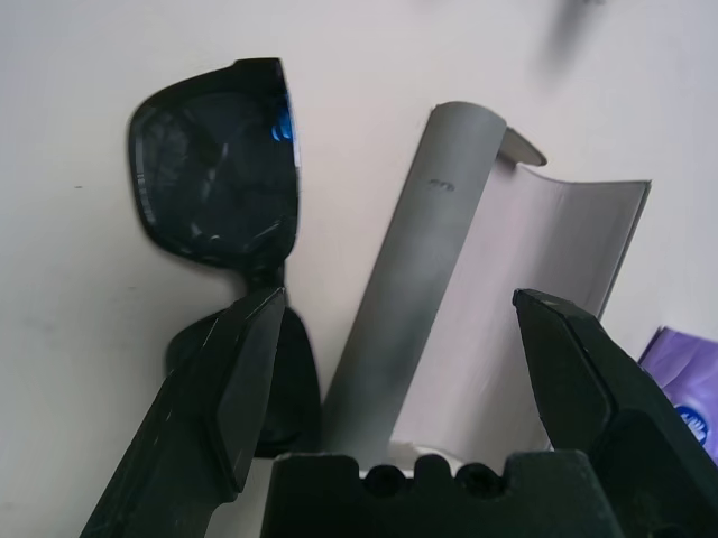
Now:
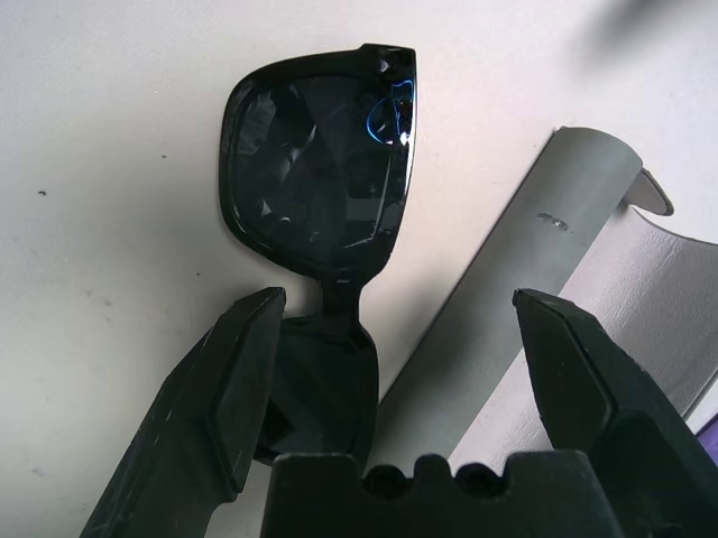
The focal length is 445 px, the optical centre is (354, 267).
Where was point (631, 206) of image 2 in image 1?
[518, 164]
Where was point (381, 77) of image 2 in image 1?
[259, 87]
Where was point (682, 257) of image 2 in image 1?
[571, 200]
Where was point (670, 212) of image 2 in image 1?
[544, 161]
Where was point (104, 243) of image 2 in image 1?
[37, 272]
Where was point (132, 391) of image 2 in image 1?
[90, 407]
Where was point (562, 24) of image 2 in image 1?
[413, 19]
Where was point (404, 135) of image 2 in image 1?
[287, 130]
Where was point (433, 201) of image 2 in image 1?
[335, 187]
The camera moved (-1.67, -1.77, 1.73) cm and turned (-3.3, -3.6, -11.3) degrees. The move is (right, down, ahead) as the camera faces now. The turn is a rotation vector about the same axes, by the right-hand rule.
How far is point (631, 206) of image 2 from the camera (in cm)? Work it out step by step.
In image 1: (518, 164)
Lens distortion: small
Corrected for the turn = (518, 164) rotated by (3.3, 3.6, 11.3) degrees = (573, 172)
Shift in x = 573 - 631 = -58 px
Pixels from centre = 573 - 354 = 219 px
Depth = (focal length × move right - pixels from centre × move ahead) / shift = (445 × (-1.67) - 219 × 1.73) / (-58) = (-743.15 - 378.87) / (-58) = -1122.02 / (-58) = 19.3 cm
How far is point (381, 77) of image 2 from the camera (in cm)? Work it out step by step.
In image 1: (259, 87)
Lens distortion: small
Corrected for the turn = (259, 87) rotated by (3.3, 3.6, 11.3) degrees = (326, 46)
Shift in x = 326 - 381 = -55 px
Pixels from centre = 326 - 354 = -28 px
Depth = (focal length × move right - pixels from centre × move ahead) / shift = (445 × (-1.67) - (-28) × 1.73) / (-55) = (-743.15 - (-48.44)) / (-55) = -694.71 / (-55) = 12.6 cm
